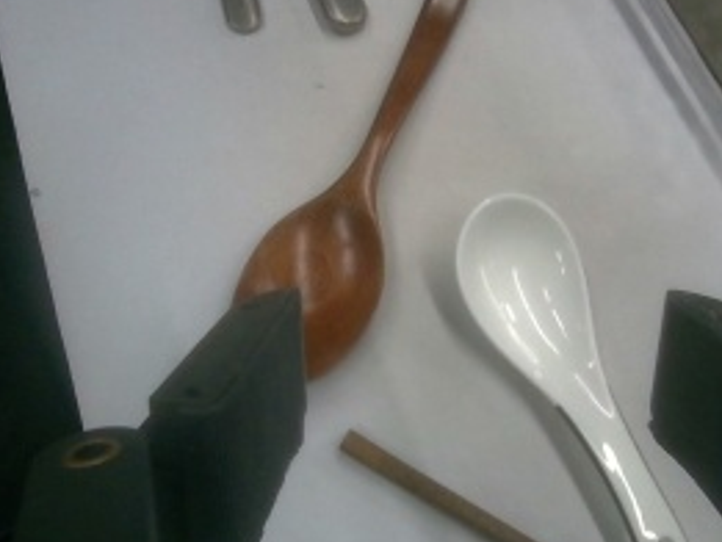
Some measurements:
I want the depth gap: how far behind pixel (535, 369) is pixel (219, 56) (inches)? Roughly is fine.
Answer: 2
how far away is pixel (609, 186) from the camera in this shot
Give it in inches. Roughly is fine.
Answer: 9
At what distance from the camera does pixel (145, 117) appear (inches)? Roughly is fine.
Answer: 9
